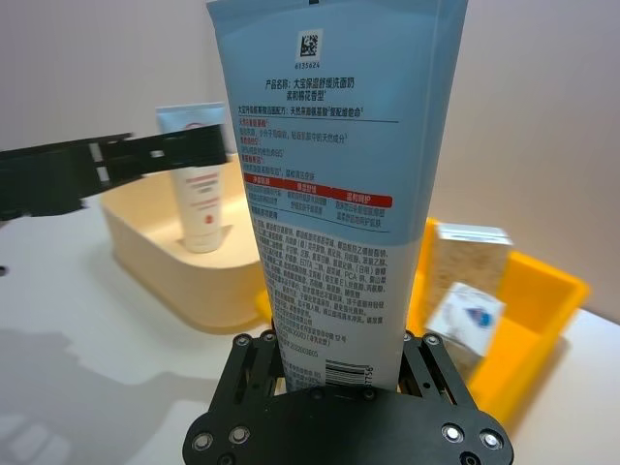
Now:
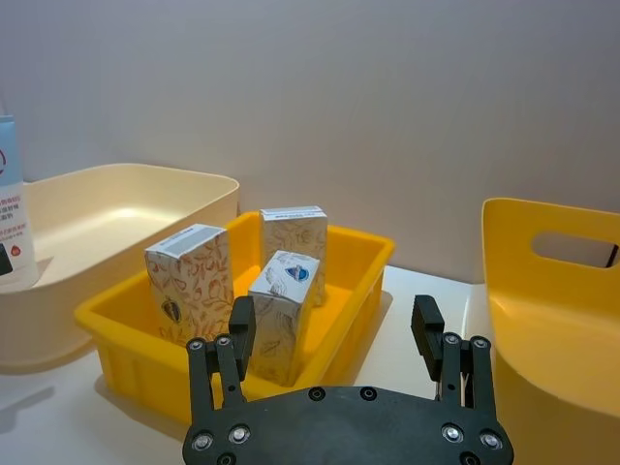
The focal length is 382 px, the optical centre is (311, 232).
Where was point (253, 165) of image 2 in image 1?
hidden
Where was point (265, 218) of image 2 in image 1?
[442, 235]
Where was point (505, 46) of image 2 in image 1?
out of view
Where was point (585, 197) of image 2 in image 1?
out of view
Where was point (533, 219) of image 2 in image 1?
out of view
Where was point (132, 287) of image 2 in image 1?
hidden
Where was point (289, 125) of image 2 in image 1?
[478, 126]
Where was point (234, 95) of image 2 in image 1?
hidden
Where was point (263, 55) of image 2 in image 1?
[464, 47]
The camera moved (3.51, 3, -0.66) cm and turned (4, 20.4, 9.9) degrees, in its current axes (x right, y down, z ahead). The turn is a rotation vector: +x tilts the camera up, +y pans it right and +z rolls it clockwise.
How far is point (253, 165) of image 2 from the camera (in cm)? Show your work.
Match in image 1: hidden, so can't triangulate
Estimated depth ≈ 53.5 cm
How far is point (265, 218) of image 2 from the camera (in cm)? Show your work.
Match in image 1: (442, 235)
Lens distortion: small
Corrected for the turn = (442, 235) rotated by (-4, -20.4, -9.9) degrees = (303, 251)
Parallax in x = 303 - 265 = 38 px
Pixels from centre = 303 - 311 = -8 px
Depth = (focal length * move right - pixels from centre * move ahead) / parallax = (382 * 3.51 - (-8) * (-0.66)) / 38 = (1340.82 - 5.28) / 38 = 1335.54 / 38 = 35.1 cm
